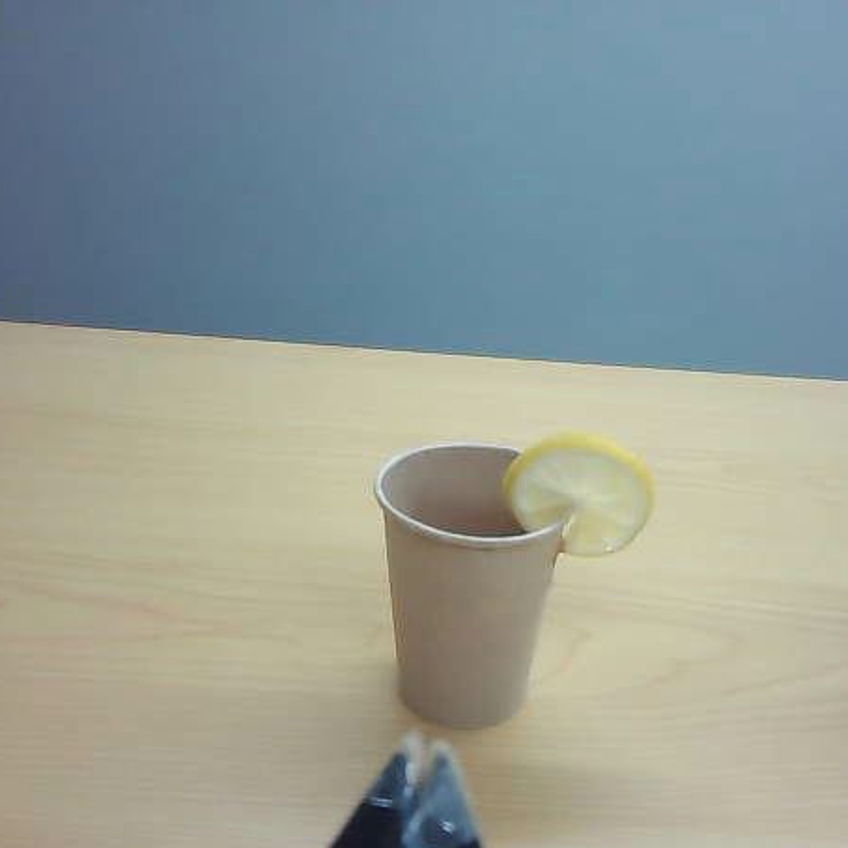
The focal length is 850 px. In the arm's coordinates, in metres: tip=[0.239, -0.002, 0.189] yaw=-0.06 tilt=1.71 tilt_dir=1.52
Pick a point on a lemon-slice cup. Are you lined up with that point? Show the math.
Lemon-slice cup: pixel (469, 583)
Spot straight below the gripper: below the image
Offset right in the image ≈ 0.000 m
Offset up in the image ≈ 0.181 m
Image right, in the arm's axes = (cos(yaw), sin(yaw)) = (cos(-0.06), sin(-0.06)) = (0.998, -0.060)
Image up, in the arm's axes = (-sin(yaw), cos(yaw)) = (0.060, 0.998)
Move = offset right · image right + offset up · image up = 0.000 · (0.998, -0.060) + 0.181 · (0.060, 0.998) = (0.011, 0.181) m
Goal = tip + move = (0.239, -0.002) + (0.011, 0.181) = (0.250, 0.179) m
Distance to move = √(0.011² + 0.181²) = 0.181 m
Lined up (within 0.02 m)? 0.181 ≥ 0.02, so no
